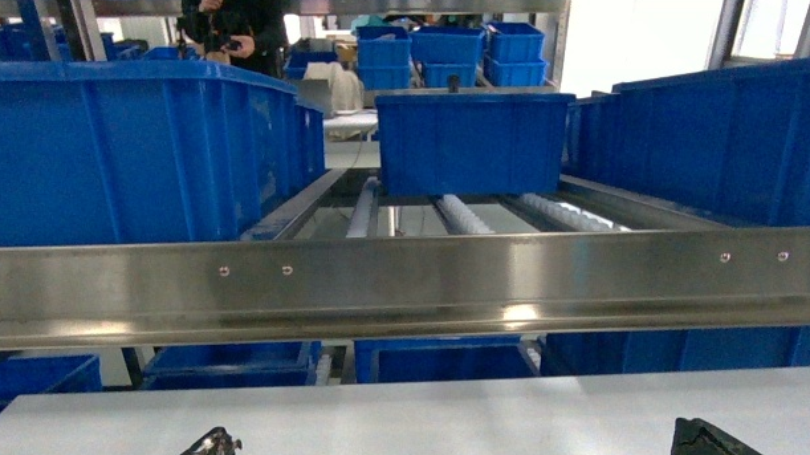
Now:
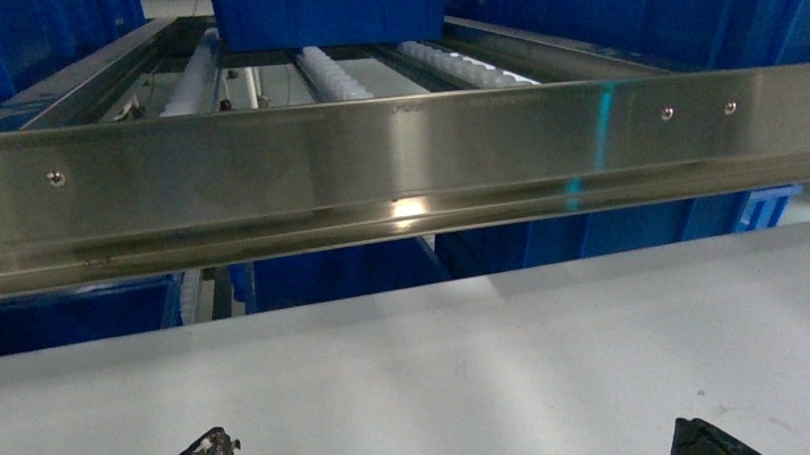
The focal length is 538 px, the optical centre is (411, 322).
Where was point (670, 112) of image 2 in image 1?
[727, 256]
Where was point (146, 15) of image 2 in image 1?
[326, 165]
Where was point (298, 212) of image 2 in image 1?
[433, 307]
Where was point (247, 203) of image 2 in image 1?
[399, 296]
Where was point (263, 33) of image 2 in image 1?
[414, 183]
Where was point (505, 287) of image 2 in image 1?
[590, 386]
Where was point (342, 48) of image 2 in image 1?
[475, 196]
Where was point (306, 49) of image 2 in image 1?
[446, 196]
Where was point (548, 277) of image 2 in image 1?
[628, 383]
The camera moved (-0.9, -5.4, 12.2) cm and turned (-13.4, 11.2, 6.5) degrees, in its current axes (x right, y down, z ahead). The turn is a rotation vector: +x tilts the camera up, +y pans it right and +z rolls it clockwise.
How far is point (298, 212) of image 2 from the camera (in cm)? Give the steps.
Match in image 1: (433, 307)
Lens distortion: small
With the camera's turn undone = (433, 307) rotated by (13.4, -11.2, -6.5) degrees = (316, 180)
Parallax in y = 180 - 212 = -32 px
Pixels from centre = 180 - 322 = -142 px
Depth = (focal length * move down - pixels from centre * move ahead) / parallax = (538 * (-5.4) - (-142) * 12.2) / (-32) = (-2905.2 - (-1732.4)) / (-32) = -1172.8 / (-32) = 36.6 cm
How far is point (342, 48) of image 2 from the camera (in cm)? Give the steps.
Match in image 1: (475, 196)
Lens distortion: small
With the camera's turn undone = (475, 196) rotated by (13.4, -11.2, -6.5) degrees = (347, 52)
Parallax in x = 347 - 342 = 5 px, too small to triangulate
Depth by eye ~ 80.3 cm
